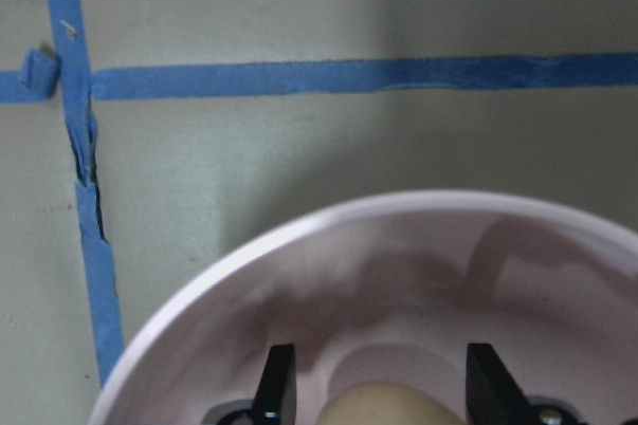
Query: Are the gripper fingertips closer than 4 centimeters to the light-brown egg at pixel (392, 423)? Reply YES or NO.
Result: YES.
